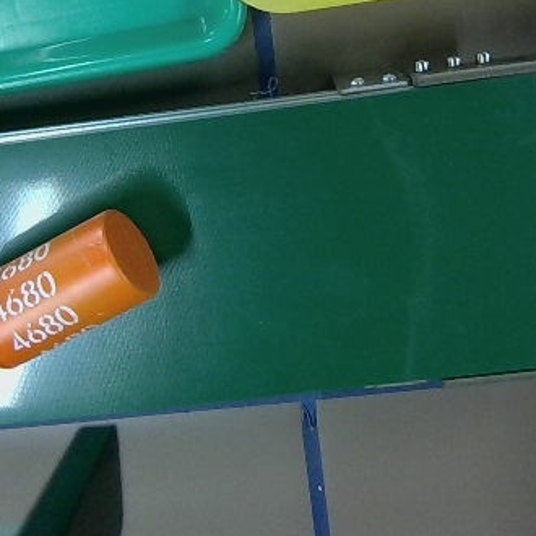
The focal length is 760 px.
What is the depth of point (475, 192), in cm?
35.9
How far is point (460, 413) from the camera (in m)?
0.47
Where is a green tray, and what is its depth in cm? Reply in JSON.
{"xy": [385, 237], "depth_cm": 36.6}
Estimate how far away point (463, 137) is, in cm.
35.3
